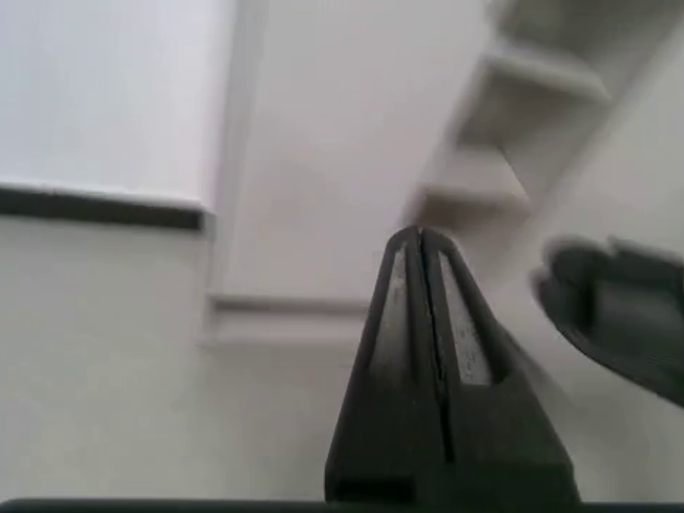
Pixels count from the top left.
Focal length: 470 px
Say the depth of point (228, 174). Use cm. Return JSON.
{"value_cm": 46.3}

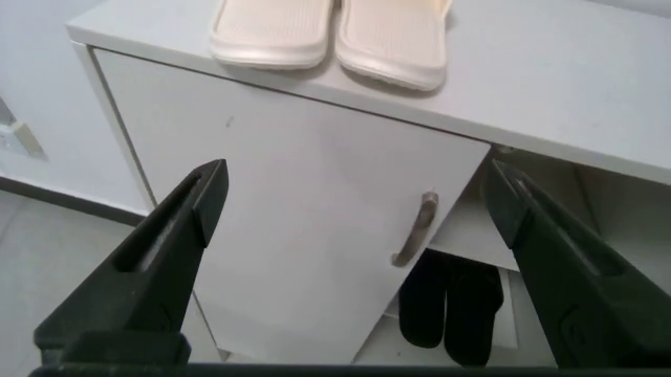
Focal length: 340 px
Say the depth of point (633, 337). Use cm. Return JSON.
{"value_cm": 6.2}

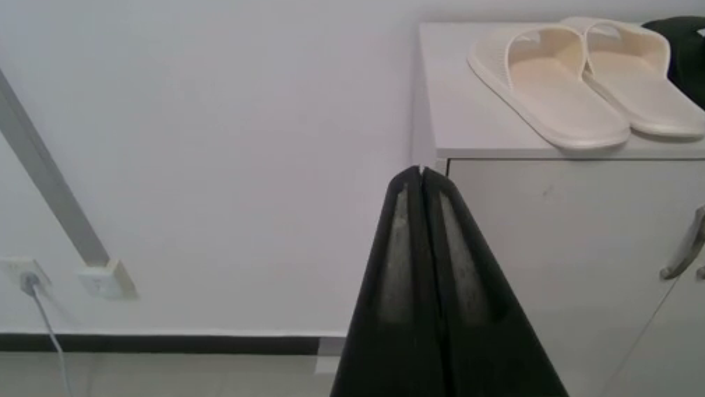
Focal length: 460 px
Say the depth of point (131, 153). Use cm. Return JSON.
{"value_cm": 63.5}

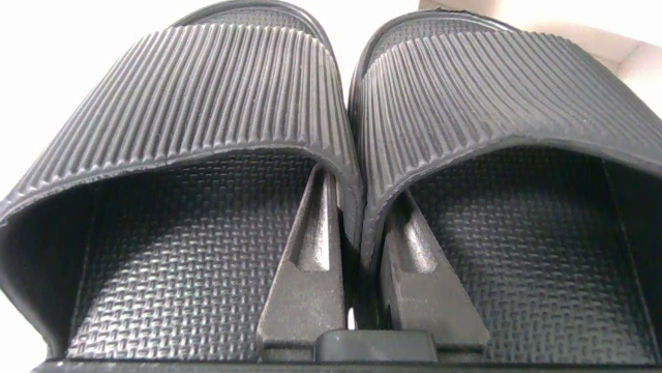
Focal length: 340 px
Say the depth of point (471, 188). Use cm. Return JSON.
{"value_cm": 12.8}

